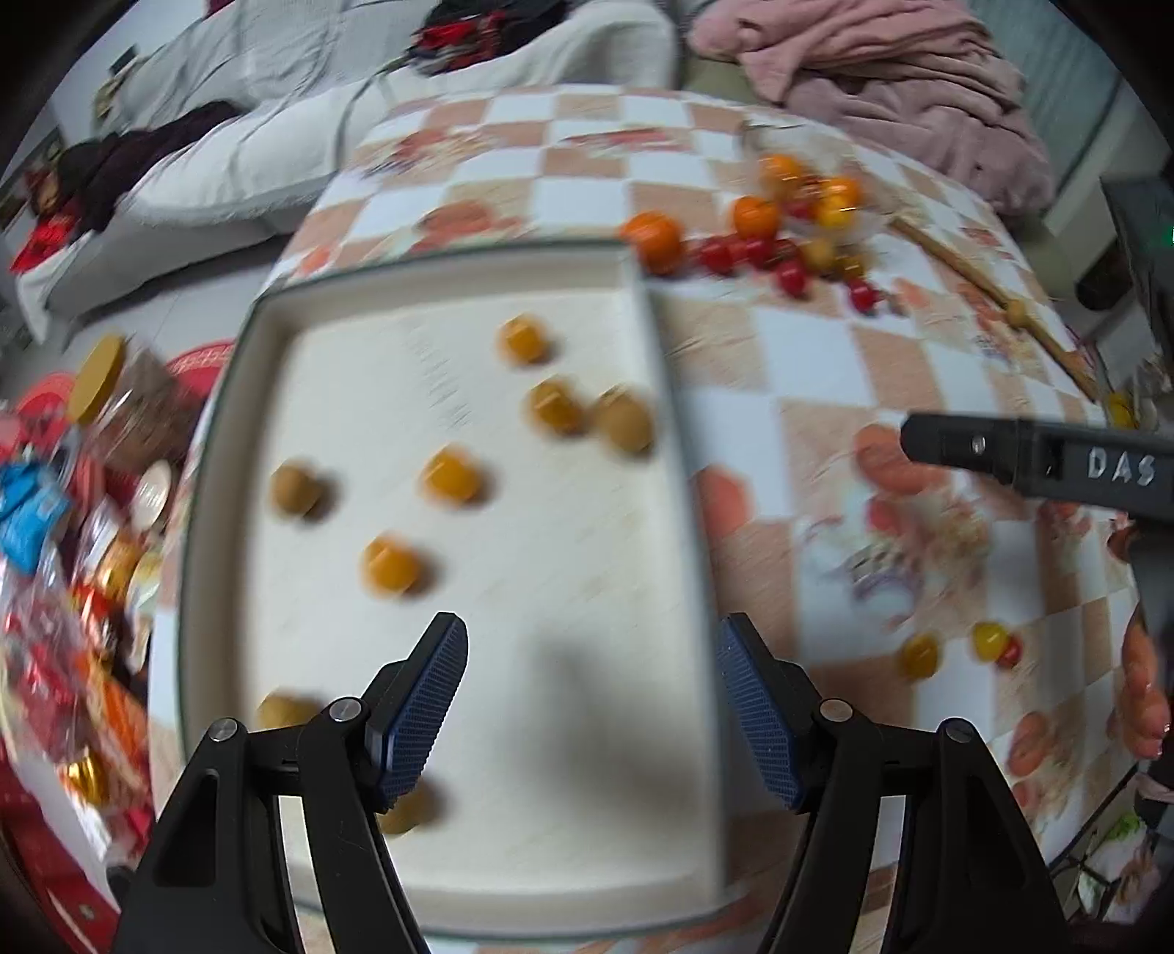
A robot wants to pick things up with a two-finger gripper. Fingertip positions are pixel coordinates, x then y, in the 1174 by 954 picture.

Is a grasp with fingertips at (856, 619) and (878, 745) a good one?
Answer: No

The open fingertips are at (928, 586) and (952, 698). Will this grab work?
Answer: No

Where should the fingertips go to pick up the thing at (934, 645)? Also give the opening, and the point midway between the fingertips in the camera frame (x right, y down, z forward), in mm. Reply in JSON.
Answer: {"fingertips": [[871, 675], [949, 638]], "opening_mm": 56, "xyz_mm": [148, 71, 160]}

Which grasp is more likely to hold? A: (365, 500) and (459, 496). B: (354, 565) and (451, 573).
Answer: B

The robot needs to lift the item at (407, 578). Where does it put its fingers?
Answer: [[376, 620], [423, 528]]

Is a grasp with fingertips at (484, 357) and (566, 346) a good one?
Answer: Yes

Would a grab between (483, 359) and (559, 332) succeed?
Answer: Yes

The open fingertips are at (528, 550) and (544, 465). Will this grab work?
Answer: No

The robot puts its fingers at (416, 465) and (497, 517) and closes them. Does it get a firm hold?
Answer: Yes

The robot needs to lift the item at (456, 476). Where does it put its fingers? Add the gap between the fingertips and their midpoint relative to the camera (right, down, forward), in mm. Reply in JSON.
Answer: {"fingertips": [[412, 515], [500, 459]], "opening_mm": 43, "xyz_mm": [-55, -6, 178]}

